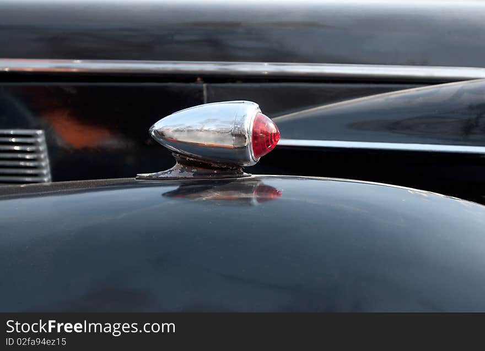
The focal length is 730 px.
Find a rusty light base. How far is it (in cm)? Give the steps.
Pixel: (194, 171)
Edges: (137, 174), (248, 173)
Size in pixels = sqrt((248 - 137)**2 + (174 - 173)**2) = 111 px
True size ~ 12.0 cm
Distance from the camera = focal length * true size / size in pixels = 730 * 12.0 / 111 = 78.9 cm
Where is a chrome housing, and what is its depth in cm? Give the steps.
Pixel: (211, 132)
Edges: (149, 131), (251, 132)
Size in pixels = sqrt((251 - 149)**2 + (132 - 131)**2) = 102 px
True size ~ 10.3 cm
Distance from the camera = focal length * true size / size in pixels = 730 * 10.3 / 102 = 73.7 cm
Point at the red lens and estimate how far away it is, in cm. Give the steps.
Pixel: (264, 135)
Edges: (262, 155), (265, 115)
Size in pixels = sqrt((265 - 262)**2 + (155 - 115)**2) = 40 px
True size ~ 4.1 cm
Distance from the camera = focal length * true size / size in pixels = 730 * 4.1 / 40 = 74.8 cm
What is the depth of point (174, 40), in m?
1.060
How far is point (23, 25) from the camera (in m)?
1.062
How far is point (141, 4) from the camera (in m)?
1.108
